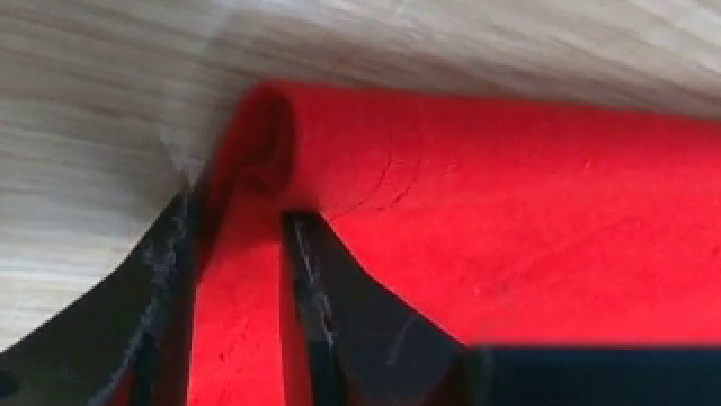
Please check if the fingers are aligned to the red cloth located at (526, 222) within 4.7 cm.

no

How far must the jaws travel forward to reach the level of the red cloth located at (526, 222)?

16 mm

